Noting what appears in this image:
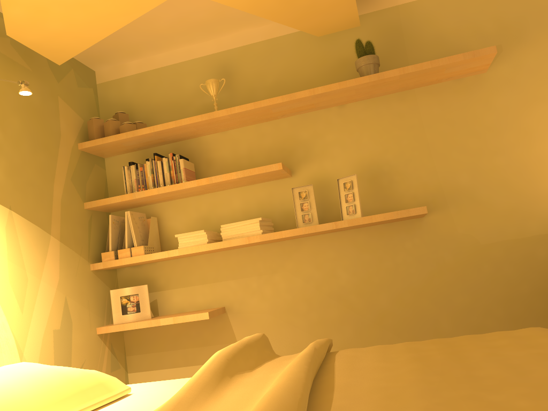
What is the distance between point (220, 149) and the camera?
3221 millimetres

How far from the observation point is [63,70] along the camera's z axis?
3.12 meters

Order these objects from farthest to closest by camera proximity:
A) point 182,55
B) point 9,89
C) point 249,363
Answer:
1. point 182,55
2. point 9,89
3. point 249,363

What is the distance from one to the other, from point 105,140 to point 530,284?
107 inches

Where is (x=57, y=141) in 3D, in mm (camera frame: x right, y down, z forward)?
(-1336, -398, 2929)

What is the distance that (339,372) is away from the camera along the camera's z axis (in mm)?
1425

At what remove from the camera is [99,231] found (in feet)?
10.5

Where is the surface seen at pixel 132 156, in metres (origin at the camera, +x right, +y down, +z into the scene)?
(-1.00, -0.35, 3.37)

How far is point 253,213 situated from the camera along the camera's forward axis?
123 inches

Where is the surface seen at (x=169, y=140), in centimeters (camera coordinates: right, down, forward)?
(-71, -44, 324)

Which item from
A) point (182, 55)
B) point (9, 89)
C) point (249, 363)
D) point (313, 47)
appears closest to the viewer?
point (249, 363)

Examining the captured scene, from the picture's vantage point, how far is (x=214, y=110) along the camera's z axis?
3.26m

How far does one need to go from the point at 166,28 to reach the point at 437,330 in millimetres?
2530

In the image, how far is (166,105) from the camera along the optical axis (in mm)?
3346

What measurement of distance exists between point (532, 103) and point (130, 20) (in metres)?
2.32

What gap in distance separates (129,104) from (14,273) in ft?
4.93

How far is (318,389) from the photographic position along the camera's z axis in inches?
50.5

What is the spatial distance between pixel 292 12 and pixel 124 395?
6.89 feet

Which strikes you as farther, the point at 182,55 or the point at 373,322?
the point at 182,55

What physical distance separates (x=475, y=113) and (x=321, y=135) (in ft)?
3.08

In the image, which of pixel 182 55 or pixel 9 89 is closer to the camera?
pixel 9 89

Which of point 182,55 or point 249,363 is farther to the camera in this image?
point 182,55

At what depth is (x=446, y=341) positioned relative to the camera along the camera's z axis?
1648mm
